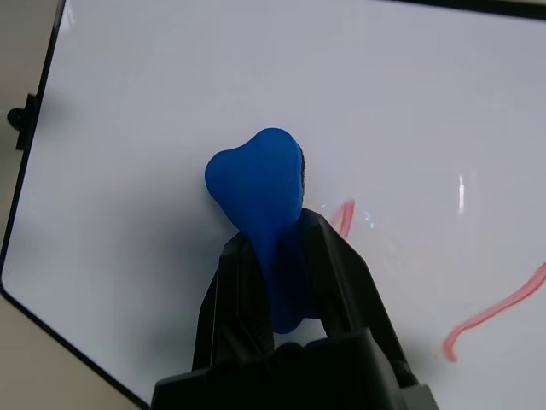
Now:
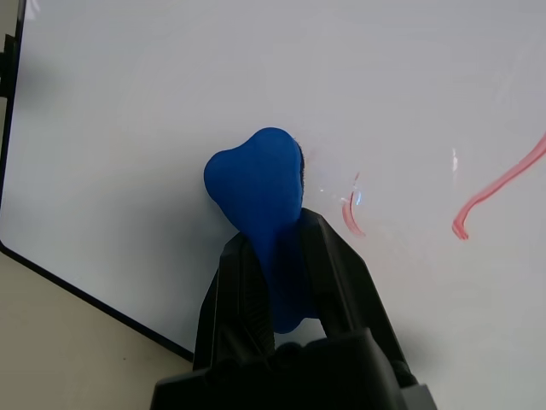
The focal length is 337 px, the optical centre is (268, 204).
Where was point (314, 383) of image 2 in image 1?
on the gripper
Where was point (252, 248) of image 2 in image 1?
on the gripper
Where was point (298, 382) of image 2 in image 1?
on the gripper
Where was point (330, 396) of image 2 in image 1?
on the gripper
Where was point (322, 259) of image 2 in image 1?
on the gripper
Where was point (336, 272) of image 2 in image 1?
on the gripper
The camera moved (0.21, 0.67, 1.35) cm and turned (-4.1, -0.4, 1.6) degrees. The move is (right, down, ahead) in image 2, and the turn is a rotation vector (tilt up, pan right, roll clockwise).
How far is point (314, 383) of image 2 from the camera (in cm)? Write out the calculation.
In image 1: it moves with the camera, so can't triangulate
Estimated depth ≈ 6.1 cm
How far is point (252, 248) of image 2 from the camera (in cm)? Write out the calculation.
In image 1: it moves with the camera, so can't triangulate
Estimated depth ≈ 12.0 cm
